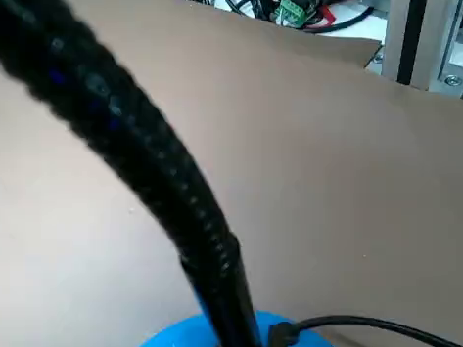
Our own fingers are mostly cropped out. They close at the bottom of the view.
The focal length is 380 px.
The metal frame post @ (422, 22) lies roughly 21.4 cm from the fingertips.
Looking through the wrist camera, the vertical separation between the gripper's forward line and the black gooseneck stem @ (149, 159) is 7.3 cm up.
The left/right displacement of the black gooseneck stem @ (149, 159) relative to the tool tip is 0.9 cm left.
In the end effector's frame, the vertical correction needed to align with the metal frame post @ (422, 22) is 16.1 cm up.
